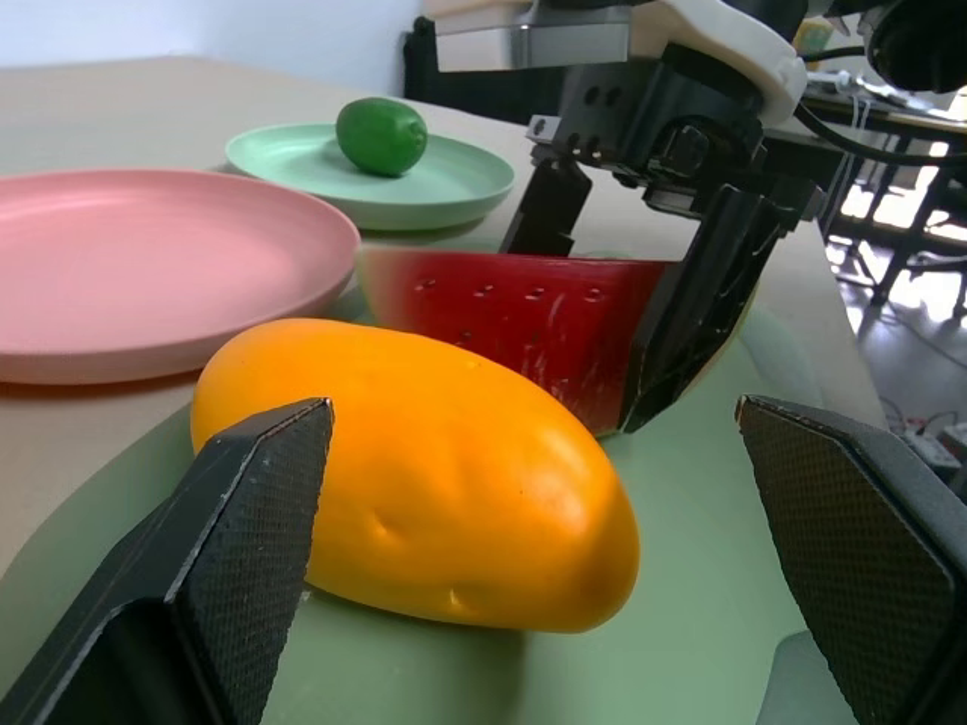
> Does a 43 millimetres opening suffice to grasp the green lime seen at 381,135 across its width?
No.
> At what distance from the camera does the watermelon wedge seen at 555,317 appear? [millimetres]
~179 millimetres.
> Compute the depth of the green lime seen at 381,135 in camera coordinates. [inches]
~15.7 inches.
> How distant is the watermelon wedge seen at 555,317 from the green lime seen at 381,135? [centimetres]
~27.6 centimetres.
